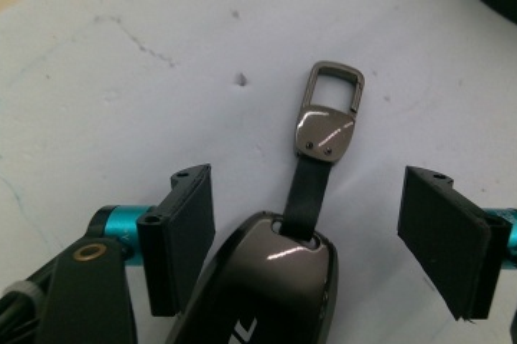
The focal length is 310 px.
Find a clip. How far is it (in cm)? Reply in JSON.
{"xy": [339, 86], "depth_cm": 12.6}
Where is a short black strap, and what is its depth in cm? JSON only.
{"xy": [310, 194], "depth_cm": 10.8}
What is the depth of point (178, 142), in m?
0.118
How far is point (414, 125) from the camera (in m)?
0.122
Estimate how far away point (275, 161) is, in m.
0.117
